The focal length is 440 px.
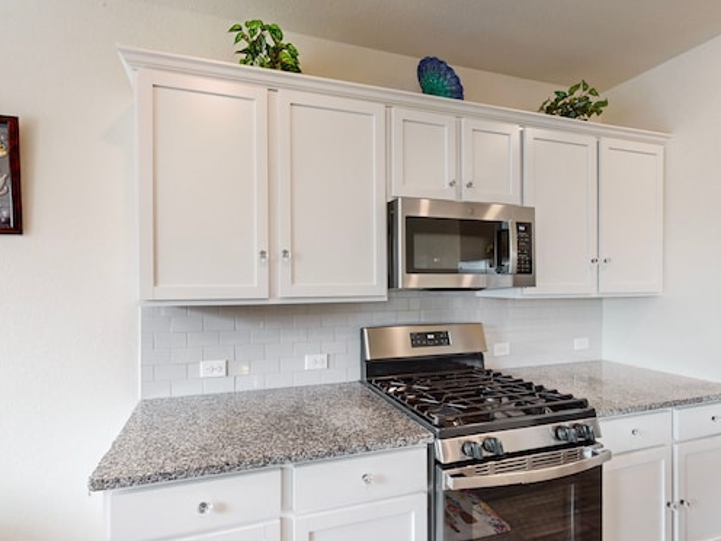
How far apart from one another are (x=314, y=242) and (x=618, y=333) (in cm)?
213

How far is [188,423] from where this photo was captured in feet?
5.49

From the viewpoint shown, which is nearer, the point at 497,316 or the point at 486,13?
the point at 486,13

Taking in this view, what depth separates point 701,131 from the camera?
7.68 ft

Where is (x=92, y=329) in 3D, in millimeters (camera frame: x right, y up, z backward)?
(-1177, -262, -2004)

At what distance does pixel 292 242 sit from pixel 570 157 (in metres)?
1.56

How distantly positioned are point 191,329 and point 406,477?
3.84ft

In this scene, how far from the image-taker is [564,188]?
2.30 m

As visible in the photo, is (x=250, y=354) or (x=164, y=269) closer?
(x=164, y=269)

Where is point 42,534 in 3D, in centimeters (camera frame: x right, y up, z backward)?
(-134, -112, -191)

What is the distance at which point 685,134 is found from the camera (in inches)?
95.4

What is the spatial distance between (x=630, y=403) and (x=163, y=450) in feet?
6.22

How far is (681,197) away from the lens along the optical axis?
2.44 meters

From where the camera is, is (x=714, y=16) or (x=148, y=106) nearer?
(x=148, y=106)

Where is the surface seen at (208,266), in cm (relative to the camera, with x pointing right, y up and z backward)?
(-59, 1, -177)

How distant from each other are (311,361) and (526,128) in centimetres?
162

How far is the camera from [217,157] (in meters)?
1.78

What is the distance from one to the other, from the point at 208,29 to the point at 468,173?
141cm

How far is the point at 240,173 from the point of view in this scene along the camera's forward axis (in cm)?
181

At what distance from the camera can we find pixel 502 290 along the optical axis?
229cm

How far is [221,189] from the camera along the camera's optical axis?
5.87 feet
